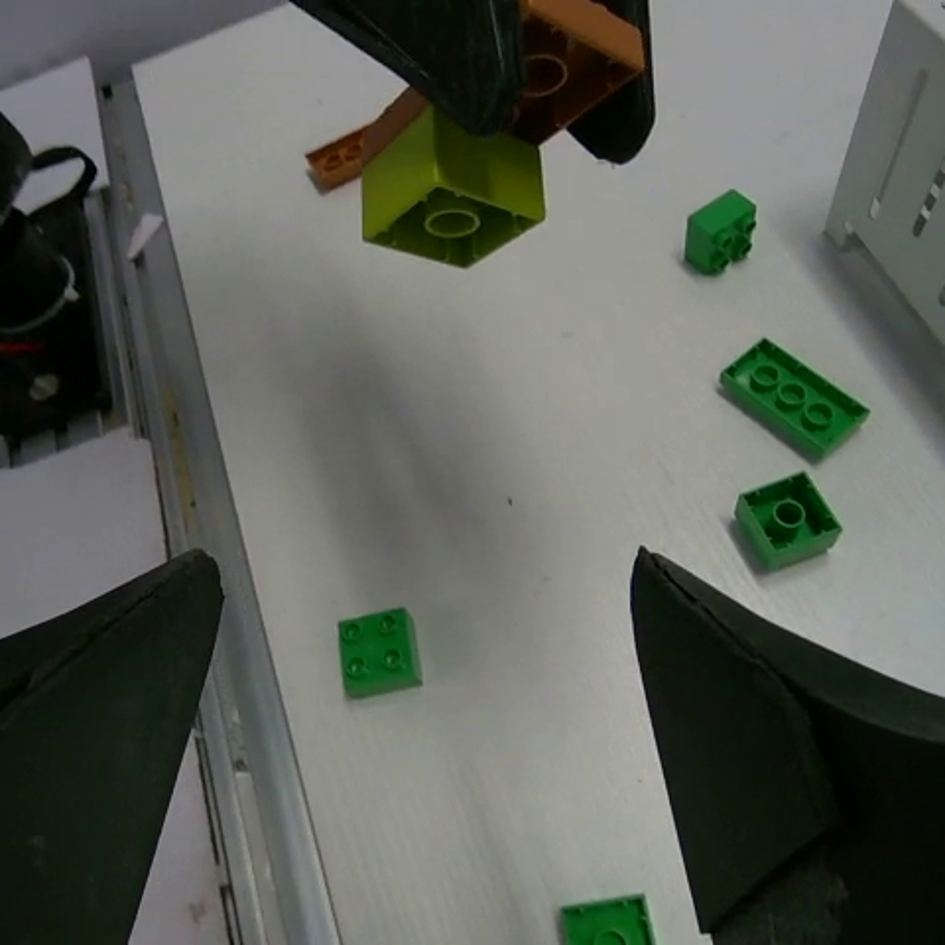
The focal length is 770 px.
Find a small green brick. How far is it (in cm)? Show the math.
Pixel: (375, 640)
Edges: (372, 615), (384, 691)
Size in the image = sqrt((384 - 372)^2 + (691 - 615)^2) = 77 px
Actual size ≈ 3.4 cm
Depth = focal length * actual size / size in the image = 770 * 3.4 / 77 = 34.0 cm
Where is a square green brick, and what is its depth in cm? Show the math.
Pixel: (449, 195)
Edges: (369, 165), (543, 214)
Size in the image = sqrt((543 - 369)^2 + (214 - 165)^2) = 181 px
Actual size ≈ 4.4 cm
Depth = focal length * actual size / size in the image = 770 * 4.4 / 181 = 18.7 cm
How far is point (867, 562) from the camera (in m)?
0.337
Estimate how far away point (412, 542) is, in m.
0.383
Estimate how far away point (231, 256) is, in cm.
51.3
